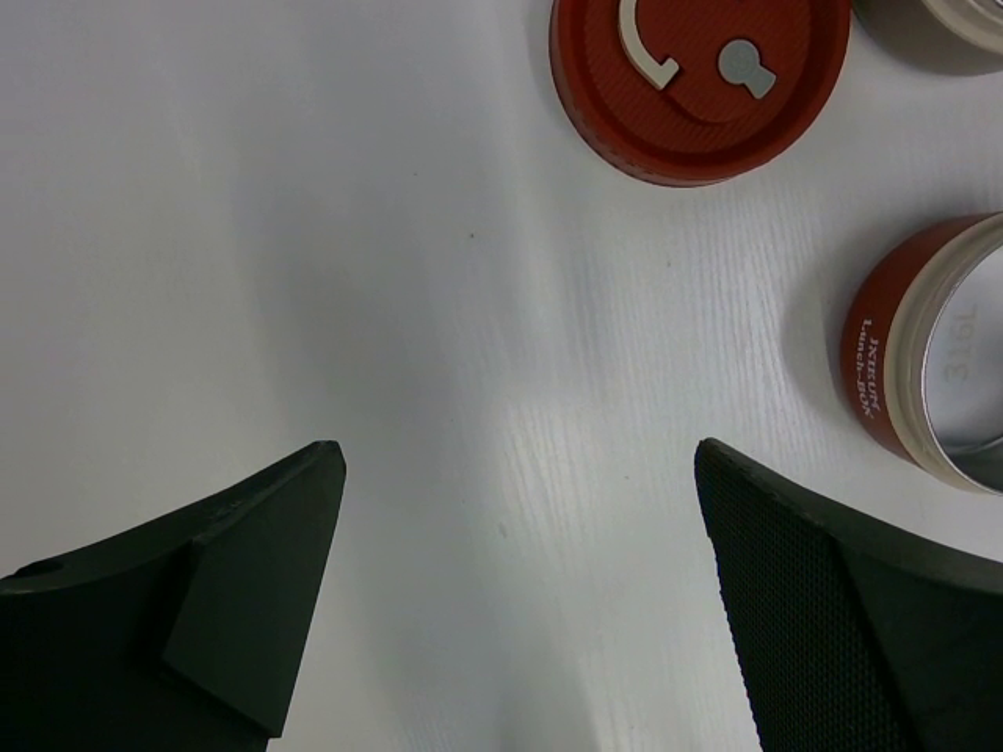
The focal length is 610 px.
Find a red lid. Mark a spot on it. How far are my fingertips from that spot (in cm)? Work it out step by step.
Where the fingertips would meet: at (513, 456), depth ≈ 14.9 cm
Red lid: at (687, 93), depth ≈ 23.7 cm
Ahead = object depth − fingertip depth = 23.7 − 14.9 = 8.8 cm
Right of the fingertips ≈ 6.8 cm
Down from the fingertips ≈ -13.0 cm
Total distance = √(ahead² + right² + down²) = √(8.8² + 6.8² + (-13.0)²) = 17.1 cm
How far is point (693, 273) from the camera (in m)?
0.267
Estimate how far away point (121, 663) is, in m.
0.069
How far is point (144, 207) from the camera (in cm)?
24.9
